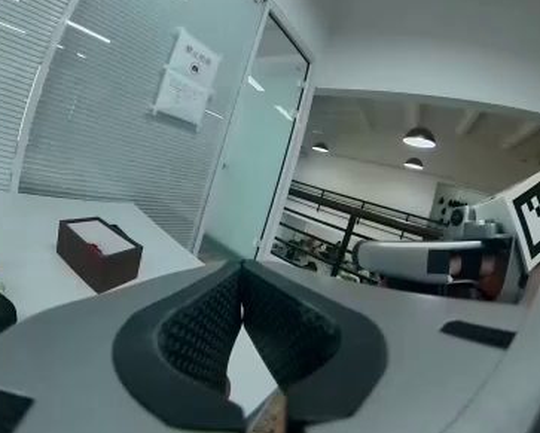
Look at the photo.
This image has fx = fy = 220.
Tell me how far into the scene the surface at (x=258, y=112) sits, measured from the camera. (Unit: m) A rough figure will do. roughly 1.81m
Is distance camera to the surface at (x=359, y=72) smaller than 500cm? yep
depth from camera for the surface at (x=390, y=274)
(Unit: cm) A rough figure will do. roughly 18cm
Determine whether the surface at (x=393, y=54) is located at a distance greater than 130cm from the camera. yep
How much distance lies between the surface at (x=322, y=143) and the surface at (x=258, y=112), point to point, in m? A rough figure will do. roughly 2.86m
